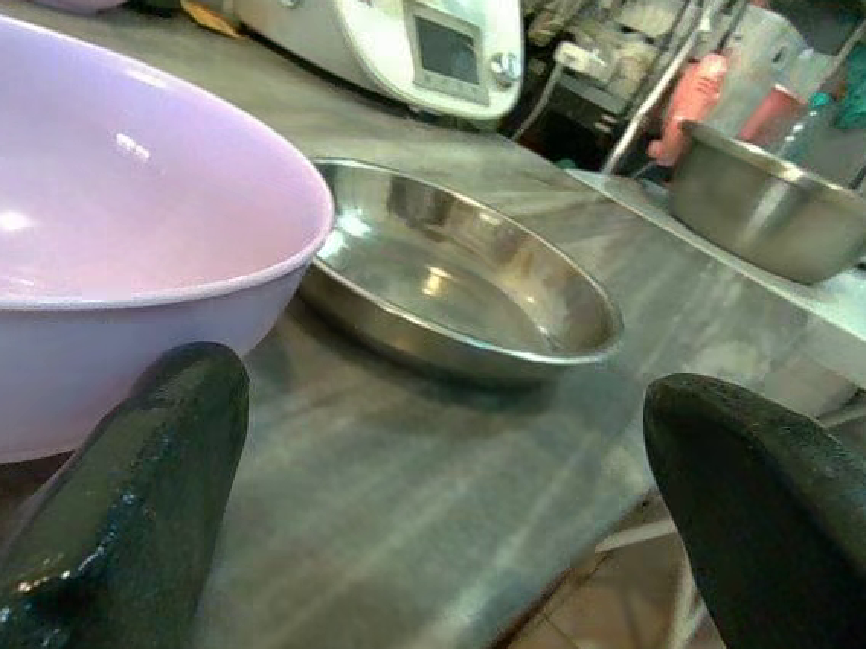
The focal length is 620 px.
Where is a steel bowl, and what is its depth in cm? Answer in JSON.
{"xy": [740, 218], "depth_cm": 68.3}
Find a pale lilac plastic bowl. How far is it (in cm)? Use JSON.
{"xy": [110, 218], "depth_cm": 17.6}
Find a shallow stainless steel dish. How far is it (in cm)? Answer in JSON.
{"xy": [421, 271], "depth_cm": 28.7}
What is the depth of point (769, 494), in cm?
7.0
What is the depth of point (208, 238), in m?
0.172
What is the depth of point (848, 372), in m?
0.602
